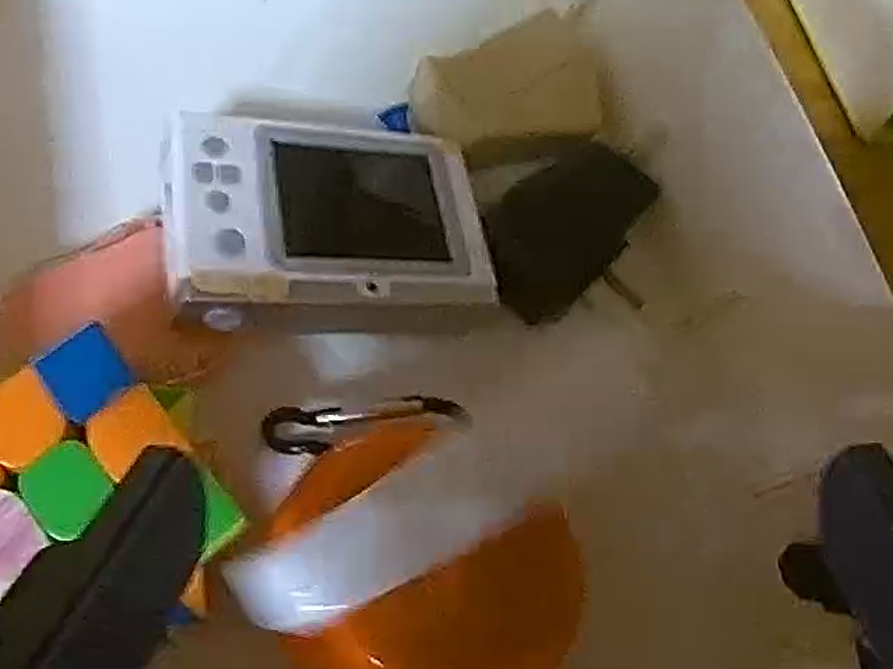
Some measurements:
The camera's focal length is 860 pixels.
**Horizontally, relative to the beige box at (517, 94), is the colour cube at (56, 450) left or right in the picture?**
Left.

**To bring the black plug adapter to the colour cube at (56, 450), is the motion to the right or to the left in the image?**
Left.

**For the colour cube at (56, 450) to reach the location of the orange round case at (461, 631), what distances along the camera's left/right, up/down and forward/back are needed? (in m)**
0.080 m right, then 0.041 m down, then 0.017 m forward.

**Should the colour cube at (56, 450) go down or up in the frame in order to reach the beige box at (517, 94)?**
Up.

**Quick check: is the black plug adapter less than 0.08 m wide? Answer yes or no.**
Yes.

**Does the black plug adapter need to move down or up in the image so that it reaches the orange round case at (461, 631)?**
Down.

